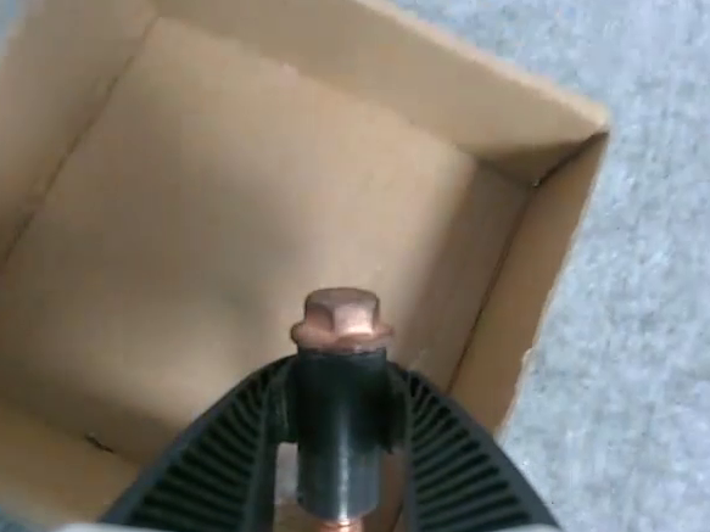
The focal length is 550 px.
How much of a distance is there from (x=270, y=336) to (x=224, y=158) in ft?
0.219

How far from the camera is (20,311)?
0.186 meters

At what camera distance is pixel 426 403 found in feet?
0.353

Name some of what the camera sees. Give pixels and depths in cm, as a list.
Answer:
- sleeve (336, 447): 11.3 cm
- bolt (341, 318): 10.8 cm
- cardboard box (151, 234): 19.5 cm

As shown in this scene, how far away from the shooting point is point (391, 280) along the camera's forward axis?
199 millimetres

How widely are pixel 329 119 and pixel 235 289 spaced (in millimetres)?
72

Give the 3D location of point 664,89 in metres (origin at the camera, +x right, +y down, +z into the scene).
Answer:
(0.129, -0.073, 0.226)

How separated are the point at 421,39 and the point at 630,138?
11.0 cm

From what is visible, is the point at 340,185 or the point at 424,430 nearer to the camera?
the point at 424,430

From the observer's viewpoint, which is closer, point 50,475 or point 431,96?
point 50,475

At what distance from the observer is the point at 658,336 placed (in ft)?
0.675

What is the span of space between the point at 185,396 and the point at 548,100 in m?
0.149

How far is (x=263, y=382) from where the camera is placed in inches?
4.48

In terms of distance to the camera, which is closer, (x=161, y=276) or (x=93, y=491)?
(x=93, y=491)

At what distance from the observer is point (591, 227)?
0.695ft

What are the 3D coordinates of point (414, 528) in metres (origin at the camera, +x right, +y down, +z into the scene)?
(0.009, 0.038, 0.079)

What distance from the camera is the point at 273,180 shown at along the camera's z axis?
20.2 centimetres

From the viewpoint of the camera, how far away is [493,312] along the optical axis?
0.191 meters
